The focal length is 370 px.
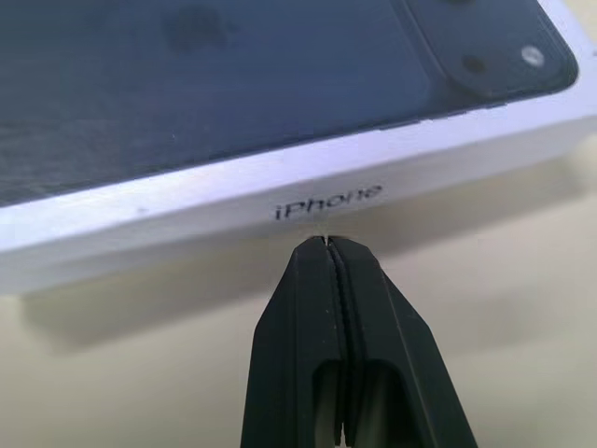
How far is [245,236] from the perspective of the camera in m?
0.099

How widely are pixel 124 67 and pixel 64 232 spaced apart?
0.143ft

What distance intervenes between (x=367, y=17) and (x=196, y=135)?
6.0cm

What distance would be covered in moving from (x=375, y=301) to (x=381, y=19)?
8.2cm

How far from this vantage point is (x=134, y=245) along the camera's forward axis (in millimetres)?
88

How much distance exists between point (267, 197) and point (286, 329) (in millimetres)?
33

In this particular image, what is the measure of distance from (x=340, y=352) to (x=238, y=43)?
0.264ft

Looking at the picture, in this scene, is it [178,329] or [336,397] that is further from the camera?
[178,329]

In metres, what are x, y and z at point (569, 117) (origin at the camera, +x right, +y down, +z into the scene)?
(0.076, -0.029, 0.100)

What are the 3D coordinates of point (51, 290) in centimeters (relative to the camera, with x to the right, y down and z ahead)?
(-6.7, 1.9, 10.1)

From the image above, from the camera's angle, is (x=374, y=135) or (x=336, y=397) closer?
(x=336, y=397)

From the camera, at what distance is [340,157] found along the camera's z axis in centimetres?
8.8

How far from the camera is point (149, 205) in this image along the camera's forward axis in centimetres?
8.0

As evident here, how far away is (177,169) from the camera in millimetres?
83

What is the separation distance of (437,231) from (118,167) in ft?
0.297

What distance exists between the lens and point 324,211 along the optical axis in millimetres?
100

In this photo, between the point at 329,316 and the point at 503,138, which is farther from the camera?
the point at 503,138

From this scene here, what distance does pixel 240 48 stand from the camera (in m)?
0.096

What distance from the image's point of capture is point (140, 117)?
8.7cm

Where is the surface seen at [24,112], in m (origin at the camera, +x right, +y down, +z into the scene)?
(-0.063, -0.026, 0.085)

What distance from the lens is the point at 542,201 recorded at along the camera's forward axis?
12.3 cm
